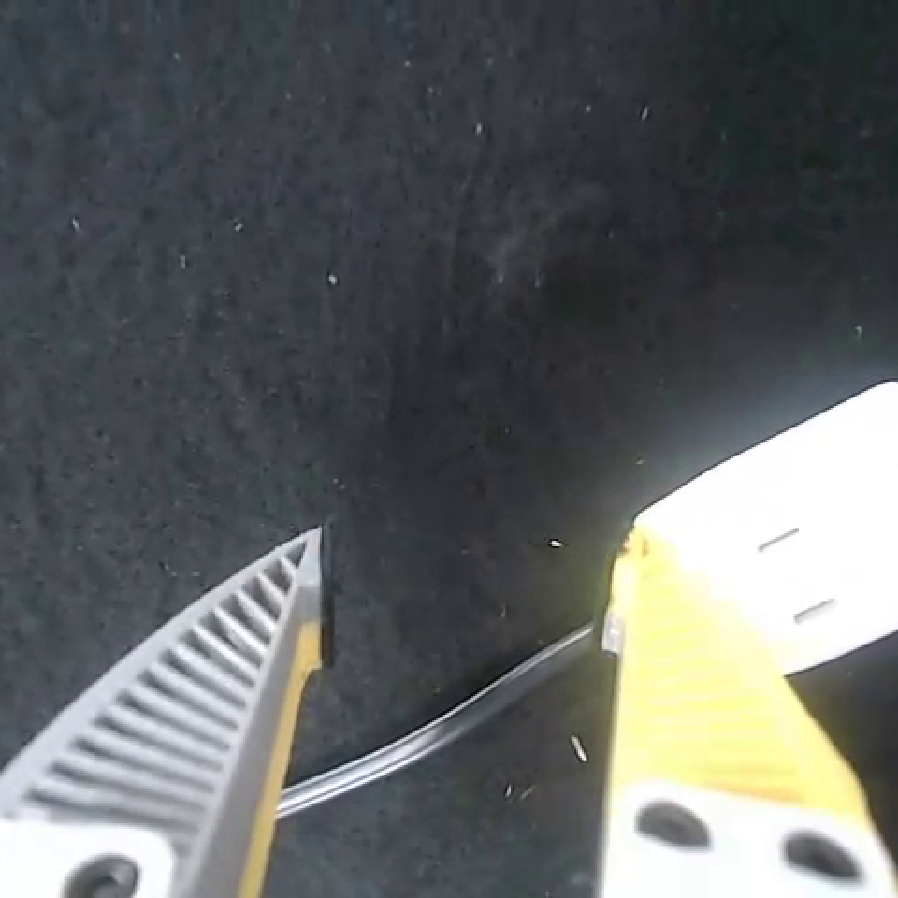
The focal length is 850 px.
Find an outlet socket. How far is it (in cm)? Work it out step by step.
Position in the image: (852, 515)
Edges: (786, 430), (888, 634)
Span in the image = √((888 − 786)² + (634 − 430)²) = 228 px
Actual span ≈ 3.2 cm
Distance = focal length × actual span / span in the image = 850 × 3.2 / 228 = 11.9 cm
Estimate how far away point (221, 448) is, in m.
0.15
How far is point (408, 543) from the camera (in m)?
0.15
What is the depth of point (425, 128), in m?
0.14
